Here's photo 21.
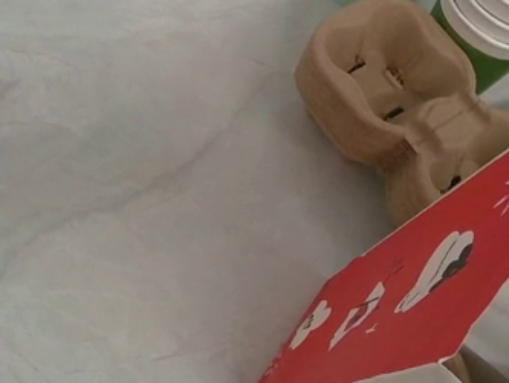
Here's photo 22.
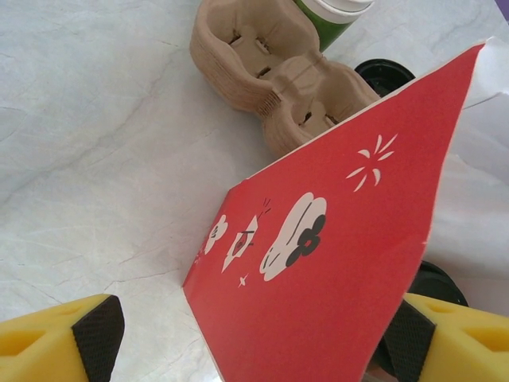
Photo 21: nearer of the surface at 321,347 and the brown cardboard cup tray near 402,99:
the surface at 321,347
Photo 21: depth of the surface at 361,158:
41.4 centimeters
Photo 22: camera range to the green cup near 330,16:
29.1 centimeters
